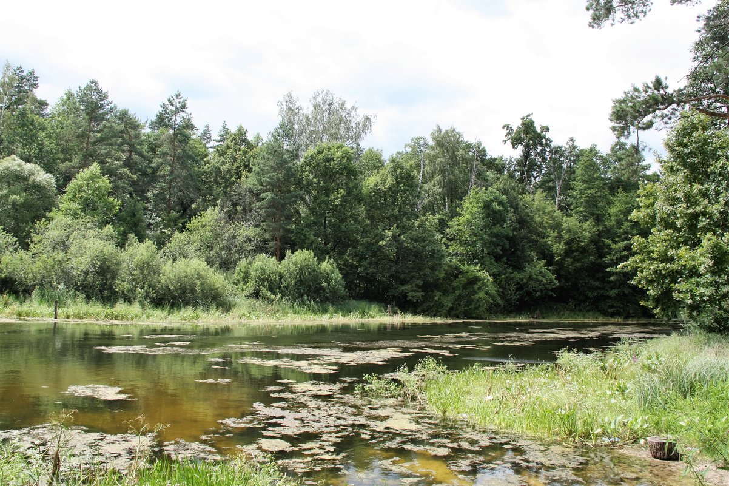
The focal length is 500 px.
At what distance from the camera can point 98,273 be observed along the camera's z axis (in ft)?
103

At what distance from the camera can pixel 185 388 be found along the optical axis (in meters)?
11.6

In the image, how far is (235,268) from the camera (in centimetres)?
4219

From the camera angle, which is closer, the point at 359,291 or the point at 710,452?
the point at 710,452

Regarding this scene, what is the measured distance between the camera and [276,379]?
1320 centimetres

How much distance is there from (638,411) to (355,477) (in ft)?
17.4

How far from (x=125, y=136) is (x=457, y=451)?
186 ft

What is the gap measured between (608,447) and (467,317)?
3863 centimetres

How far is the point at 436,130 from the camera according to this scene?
57.7 metres

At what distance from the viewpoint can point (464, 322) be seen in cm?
4016

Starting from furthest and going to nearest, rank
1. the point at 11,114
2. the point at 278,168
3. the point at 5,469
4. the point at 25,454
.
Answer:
1. the point at 11,114
2. the point at 278,168
3. the point at 25,454
4. the point at 5,469

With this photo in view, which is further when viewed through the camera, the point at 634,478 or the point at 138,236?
the point at 138,236

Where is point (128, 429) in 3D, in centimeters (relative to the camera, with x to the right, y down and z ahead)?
(-373, 296, 792)

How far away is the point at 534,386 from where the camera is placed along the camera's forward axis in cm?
1054

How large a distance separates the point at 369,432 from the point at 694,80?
20.0 meters

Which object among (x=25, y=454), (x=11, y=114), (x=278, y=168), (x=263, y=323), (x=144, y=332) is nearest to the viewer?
(x=25, y=454)

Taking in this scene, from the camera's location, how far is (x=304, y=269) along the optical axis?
128 ft

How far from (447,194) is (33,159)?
143ft

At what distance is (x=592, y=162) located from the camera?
56000mm

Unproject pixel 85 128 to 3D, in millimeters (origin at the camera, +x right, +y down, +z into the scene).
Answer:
(-28072, -11461, 50250)

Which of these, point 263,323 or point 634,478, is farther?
point 263,323

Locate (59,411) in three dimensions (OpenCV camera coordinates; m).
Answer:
(-5.59, 3.09, 9.16)

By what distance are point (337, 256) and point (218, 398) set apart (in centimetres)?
3558
